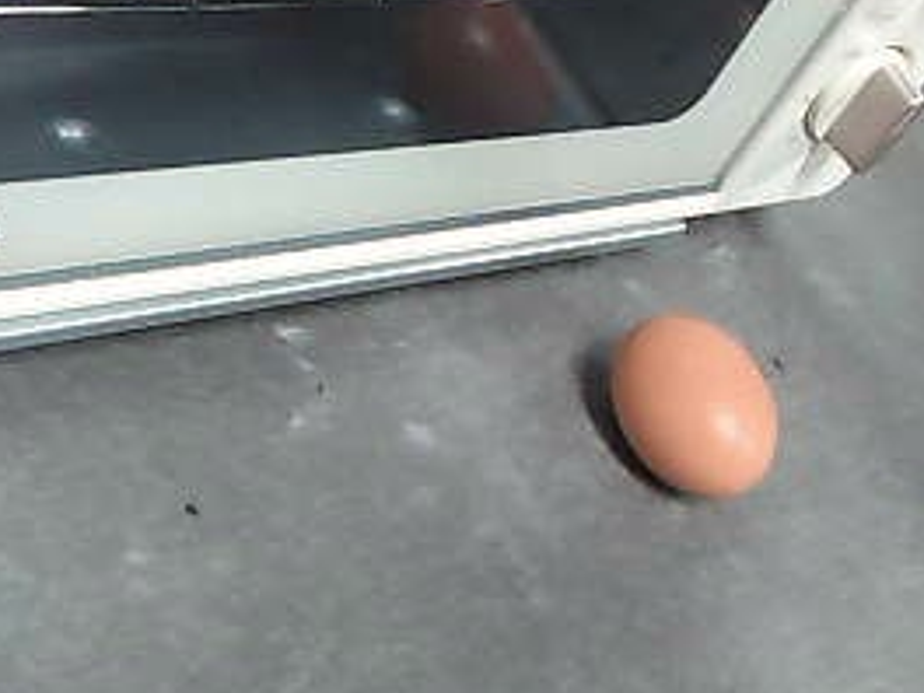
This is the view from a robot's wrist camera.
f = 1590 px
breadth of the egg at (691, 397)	1.8 in.
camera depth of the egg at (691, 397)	17.8 in.
